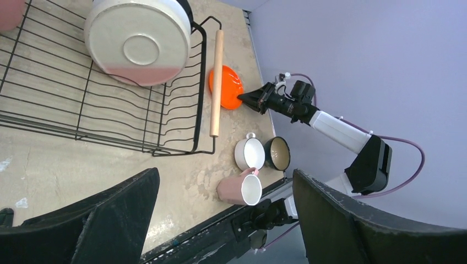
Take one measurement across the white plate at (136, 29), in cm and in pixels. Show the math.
Actual size ≈ 20.0 cm
Edge pixels: (85, 43), (189, 43)
Size in pixels = 189 − 85 = 104 px
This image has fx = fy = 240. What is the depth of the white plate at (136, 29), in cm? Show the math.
Distance = focal length × actual size / size in pixels = 240 × 20.0 / 104 = 46.2 cm
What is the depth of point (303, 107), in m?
0.708
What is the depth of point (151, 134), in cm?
58.0
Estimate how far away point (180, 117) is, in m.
0.648
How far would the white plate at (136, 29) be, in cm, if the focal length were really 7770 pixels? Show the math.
Distance = focal length × actual size / size in pixels = 7770 × 20.0 / 104 = 1494.2 cm
